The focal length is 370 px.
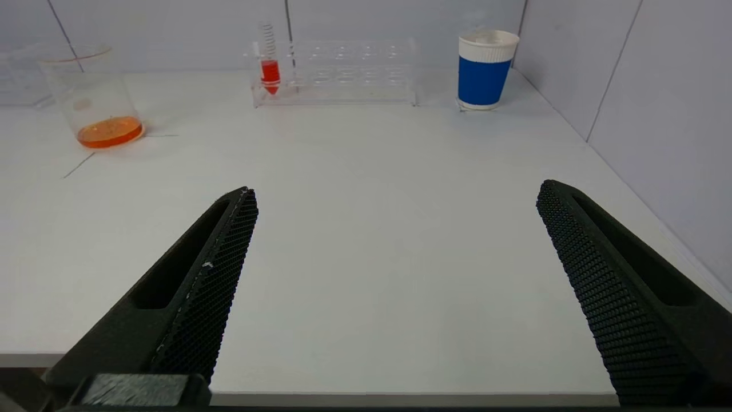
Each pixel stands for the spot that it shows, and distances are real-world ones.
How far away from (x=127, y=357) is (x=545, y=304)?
26.1cm

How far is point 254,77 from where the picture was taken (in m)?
0.543

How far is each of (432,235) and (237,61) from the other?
55.1cm

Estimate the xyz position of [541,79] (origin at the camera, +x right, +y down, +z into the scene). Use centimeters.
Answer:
(26.4, -20.2, 56.8)

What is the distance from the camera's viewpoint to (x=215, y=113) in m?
0.533

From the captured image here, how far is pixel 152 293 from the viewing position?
83 millimetres

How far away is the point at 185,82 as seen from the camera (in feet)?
2.086

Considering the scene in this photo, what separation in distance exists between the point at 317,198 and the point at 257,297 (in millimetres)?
125

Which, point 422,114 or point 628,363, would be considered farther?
point 422,114

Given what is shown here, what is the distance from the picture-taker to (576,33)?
0.468m

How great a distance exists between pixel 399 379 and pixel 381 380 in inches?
0.42

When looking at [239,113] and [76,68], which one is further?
[239,113]

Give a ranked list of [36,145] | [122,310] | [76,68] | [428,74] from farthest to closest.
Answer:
[428,74] → [36,145] → [76,68] → [122,310]

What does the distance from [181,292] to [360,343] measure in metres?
0.176

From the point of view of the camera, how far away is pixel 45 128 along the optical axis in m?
0.500

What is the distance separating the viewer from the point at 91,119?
0.434 m

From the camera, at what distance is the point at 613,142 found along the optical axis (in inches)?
15.71

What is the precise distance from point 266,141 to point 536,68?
431mm

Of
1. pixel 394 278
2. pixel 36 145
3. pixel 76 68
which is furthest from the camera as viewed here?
pixel 36 145

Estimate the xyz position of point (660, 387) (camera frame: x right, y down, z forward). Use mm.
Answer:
(56, 34, 71)

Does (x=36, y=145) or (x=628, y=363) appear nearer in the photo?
(x=628, y=363)

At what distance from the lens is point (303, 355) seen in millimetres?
234

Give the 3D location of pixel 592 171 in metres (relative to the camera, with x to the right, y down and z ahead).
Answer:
(0.238, -0.042, 0.395)
